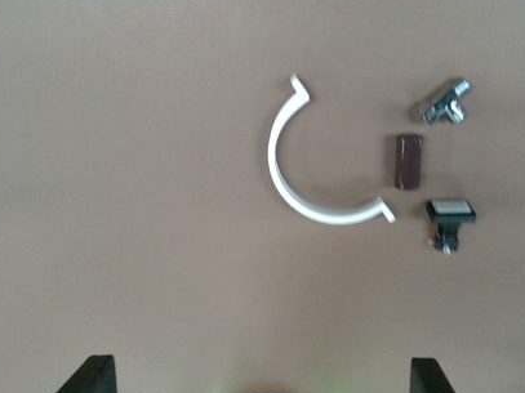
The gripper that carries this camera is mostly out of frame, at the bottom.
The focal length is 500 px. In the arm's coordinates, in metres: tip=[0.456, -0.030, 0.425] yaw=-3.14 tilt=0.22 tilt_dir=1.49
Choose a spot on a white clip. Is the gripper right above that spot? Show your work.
White clip: at (275, 152)
Going straight down, the gripper lands at: (290, 137)
Offset right in the image ≈ -0.019 m
Offset up in the image ≈ -0.017 m
Image right, in the arm's axes = (cos(yaw), sin(yaw)) = (cos(-3.14), sin(-3.14)) = (-1.000, -0.002)
Image up, in the arm's axes = (-sin(yaw), cos(yaw)) = (0.002, -1.000)
Move = offset right · image right + offset up · image up = -0.019 · (-1.000, -0.002) + (-0.017) · (0.002, -1.000) = (0.019, 0.017) m
New position = tip + move = (0.456, -0.030) + (0.019, 0.017) = (0.475, -0.013) m
Distance to move = √(0.019² + 0.017²) = 0.025 m
Lined up (within 0.02 m)? 0.025 ≥ 0.02, so no
